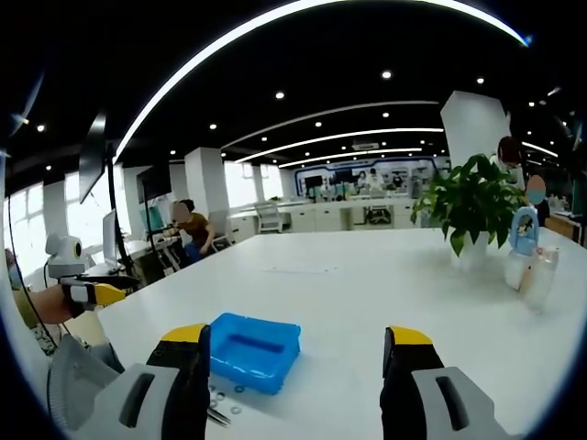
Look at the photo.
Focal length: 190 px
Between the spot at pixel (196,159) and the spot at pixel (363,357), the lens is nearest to the spot at pixel (363,357).
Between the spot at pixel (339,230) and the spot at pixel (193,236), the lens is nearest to the spot at pixel (193,236).
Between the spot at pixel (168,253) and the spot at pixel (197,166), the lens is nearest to the spot at pixel (168,253).
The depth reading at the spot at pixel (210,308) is 1.5 feet.
